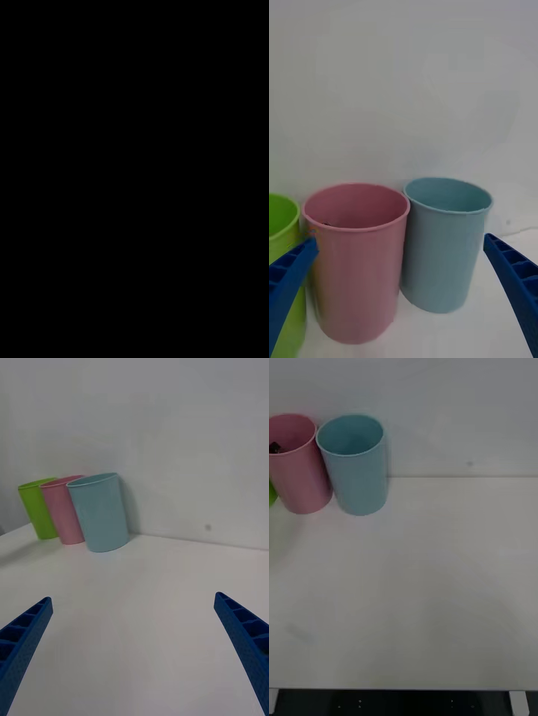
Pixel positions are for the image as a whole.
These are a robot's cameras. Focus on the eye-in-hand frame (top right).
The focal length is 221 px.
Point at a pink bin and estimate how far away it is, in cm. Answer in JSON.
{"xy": [355, 269], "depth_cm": 29.7}
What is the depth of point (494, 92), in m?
0.478
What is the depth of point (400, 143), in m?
0.441
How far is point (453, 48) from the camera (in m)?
0.412
